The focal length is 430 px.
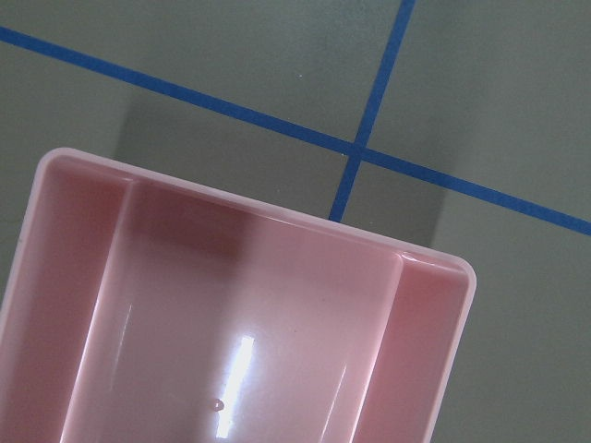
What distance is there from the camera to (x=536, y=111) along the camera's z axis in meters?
0.330

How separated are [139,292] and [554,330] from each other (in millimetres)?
327

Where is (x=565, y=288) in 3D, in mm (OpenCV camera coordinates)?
(213, 54, 337)

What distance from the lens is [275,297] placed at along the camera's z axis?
1.084 ft

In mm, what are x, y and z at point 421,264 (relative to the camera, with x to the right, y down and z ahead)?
(87, 31, 297)

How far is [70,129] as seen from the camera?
1.064 feet

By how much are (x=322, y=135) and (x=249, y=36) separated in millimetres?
93

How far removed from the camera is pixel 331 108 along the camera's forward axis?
32.7 centimetres

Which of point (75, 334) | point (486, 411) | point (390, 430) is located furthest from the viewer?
point (486, 411)

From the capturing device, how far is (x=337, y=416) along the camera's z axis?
0.335 m

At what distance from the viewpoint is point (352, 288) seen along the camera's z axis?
0.331m

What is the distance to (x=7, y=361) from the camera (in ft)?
0.791

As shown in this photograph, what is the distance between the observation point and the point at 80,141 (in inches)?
12.78

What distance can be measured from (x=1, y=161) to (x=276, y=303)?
23.7cm

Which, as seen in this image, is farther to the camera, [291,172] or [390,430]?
[291,172]

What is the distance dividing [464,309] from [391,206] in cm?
11.6

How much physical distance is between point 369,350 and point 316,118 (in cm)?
18.5

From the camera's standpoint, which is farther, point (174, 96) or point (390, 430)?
point (174, 96)

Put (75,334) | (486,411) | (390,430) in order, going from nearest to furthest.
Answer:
1. (390,430)
2. (75,334)
3. (486,411)

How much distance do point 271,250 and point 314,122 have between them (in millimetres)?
104

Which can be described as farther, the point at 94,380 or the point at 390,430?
the point at 94,380

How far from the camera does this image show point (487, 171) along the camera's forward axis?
332mm

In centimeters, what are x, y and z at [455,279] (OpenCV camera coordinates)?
(9.2, 3.4, 24.6)
